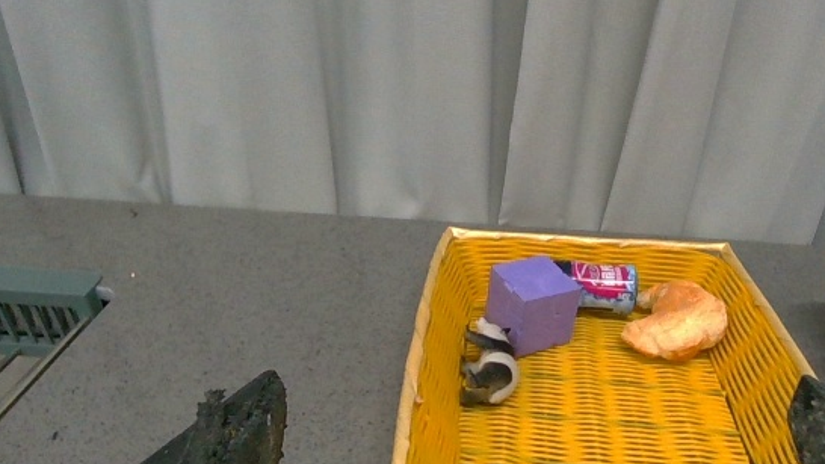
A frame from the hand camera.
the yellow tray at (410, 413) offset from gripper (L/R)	5.1 cm to the left
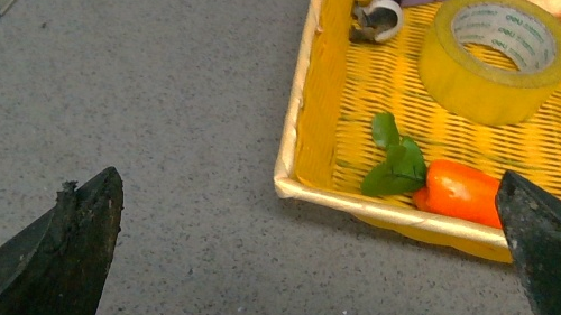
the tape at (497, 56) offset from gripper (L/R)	21.0 cm to the right
